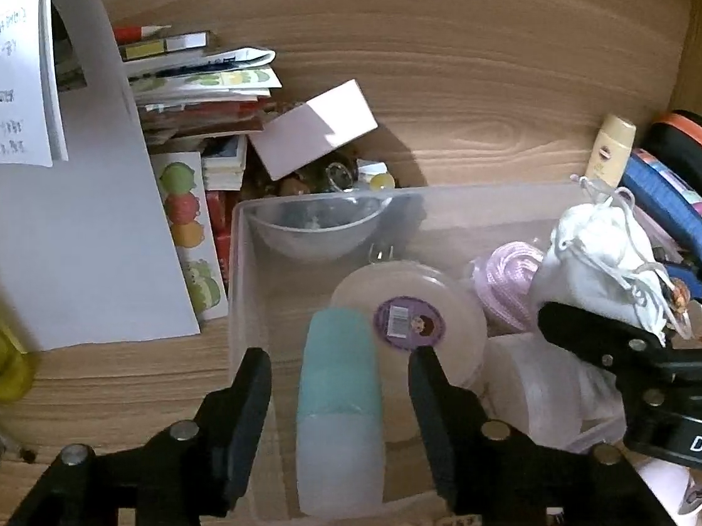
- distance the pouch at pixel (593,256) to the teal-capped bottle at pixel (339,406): 111 mm
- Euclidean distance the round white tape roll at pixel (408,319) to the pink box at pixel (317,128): 125 mm
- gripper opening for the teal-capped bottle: 24 mm
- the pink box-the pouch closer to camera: the pouch
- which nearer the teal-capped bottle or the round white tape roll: the teal-capped bottle
